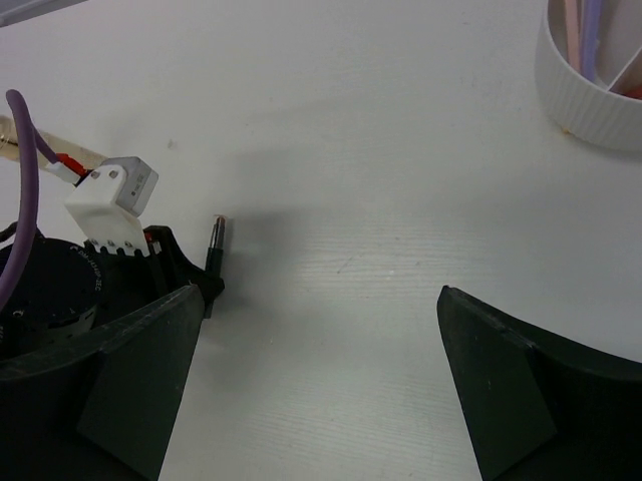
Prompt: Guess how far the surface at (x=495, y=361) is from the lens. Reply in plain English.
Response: The surface at (x=495, y=361) sits 99 mm from the camera.

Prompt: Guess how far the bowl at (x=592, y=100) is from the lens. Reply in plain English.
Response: The bowl at (x=592, y=100) sits 248 mm from the camera.

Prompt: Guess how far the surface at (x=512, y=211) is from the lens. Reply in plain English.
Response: The surface at (x=512, y=211) sits 326 mm from the camera.

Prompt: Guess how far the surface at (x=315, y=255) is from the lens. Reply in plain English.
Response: The surface at (x=315, y=255) sits 387 mm from the camera.

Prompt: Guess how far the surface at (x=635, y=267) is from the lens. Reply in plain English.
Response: The surface at (x=635, y=267) sits 288 mm from the camera.

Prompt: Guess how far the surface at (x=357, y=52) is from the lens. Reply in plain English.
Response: The surface at (x=357, y=52) sits 407 mm from the camera.

